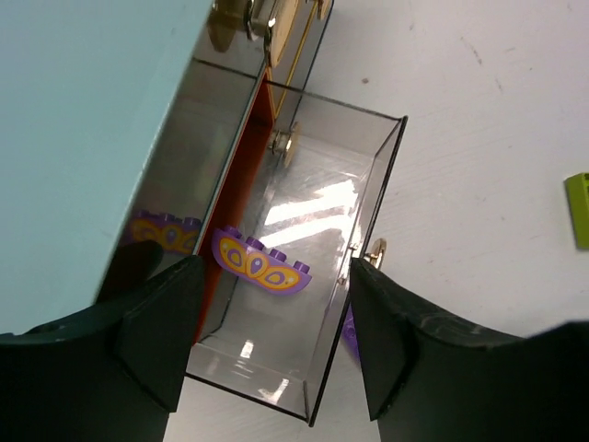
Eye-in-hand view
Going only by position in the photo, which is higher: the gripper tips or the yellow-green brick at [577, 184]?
the yellow-green brick at [577, 184]
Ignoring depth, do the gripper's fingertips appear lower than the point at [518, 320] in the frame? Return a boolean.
false
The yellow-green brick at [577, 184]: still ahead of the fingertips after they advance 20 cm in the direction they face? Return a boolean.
false
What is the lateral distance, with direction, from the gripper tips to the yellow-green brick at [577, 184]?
10 in right
